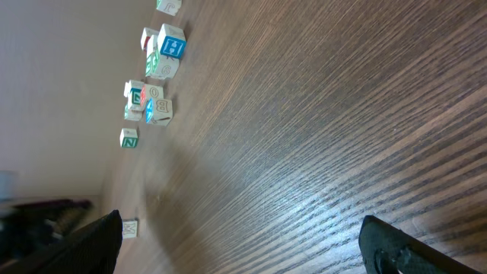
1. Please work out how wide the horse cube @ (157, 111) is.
Somewhere near 3.7 centimetres.
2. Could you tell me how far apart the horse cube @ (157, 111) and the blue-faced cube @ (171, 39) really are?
Close to 10.0 centimetres.
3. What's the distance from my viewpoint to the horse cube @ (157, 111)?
Somewhere near 34.6 centimetres.
